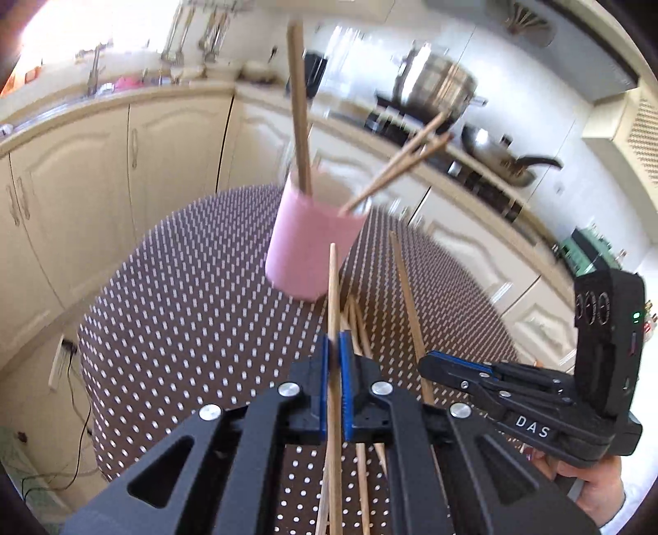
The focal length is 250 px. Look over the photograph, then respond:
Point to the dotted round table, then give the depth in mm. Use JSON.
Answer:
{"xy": [185, 329], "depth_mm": 192}

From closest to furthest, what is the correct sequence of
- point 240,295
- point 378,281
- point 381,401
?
point 381,401
point 240,295
point 378,281

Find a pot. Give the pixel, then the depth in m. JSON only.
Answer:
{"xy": [436, 87], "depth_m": 0.608}

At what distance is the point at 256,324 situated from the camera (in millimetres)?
225

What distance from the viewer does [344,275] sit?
0.31m

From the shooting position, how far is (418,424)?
0.06m

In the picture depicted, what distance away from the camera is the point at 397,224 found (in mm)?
477

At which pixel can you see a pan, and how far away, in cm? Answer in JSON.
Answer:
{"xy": [506, 165], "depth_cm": 58.1}

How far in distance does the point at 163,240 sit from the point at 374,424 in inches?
11.51

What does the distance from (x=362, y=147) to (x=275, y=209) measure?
42.0cm

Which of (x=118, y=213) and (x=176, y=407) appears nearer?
(x=176, y=407)

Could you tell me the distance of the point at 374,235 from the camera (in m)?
0.41

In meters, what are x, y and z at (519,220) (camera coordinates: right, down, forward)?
(0.706, -0.202, 0.739)

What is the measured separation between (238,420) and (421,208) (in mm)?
689

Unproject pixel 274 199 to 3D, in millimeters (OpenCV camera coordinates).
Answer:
(-92, -121, 388)

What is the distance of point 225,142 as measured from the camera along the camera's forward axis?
89.4 centimetres

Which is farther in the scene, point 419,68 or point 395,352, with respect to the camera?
point 419,68

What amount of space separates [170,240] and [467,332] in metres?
0.42

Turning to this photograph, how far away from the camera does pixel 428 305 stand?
0.34 m

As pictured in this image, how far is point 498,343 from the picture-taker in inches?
13.42

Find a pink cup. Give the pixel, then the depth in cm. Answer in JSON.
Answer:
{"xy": [311, 243], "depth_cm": 22.4}
